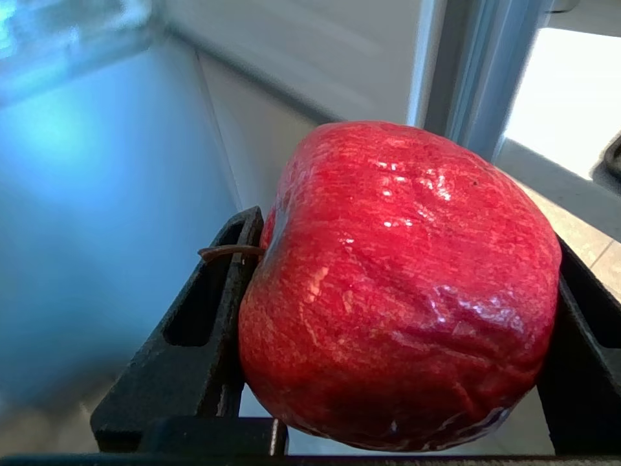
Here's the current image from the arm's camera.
Estimate, in the real 3D scene, the distance from the surface at [350, 91] to the surface at [423, 118]. Report lengths in mm.
75
Estimate, in the real 3D scene, the distance from the surface at [262, 65] to the surface at [204, 34]. Report lengths in mm.
90
Estimate, in the real 3D scene, the distance from the surface at [13, 411] to the surface at [225, 25]. Report lengths in mm.
981
between the surface at [614, 184] and the surface at [262, 65] which is further from camera
surface at [262, 65]
quick check: the surface at [423, 118] or the surface at [13, 411] closer to cam?
surface at [423, 118]
Which is farther out, the surface at [204, 34] or the surface at [350, 91]?
surface at [204, 34]
Is the surface at [225, 25] at less than 300 millimetres from the camera? Reply YES or NO.
NO
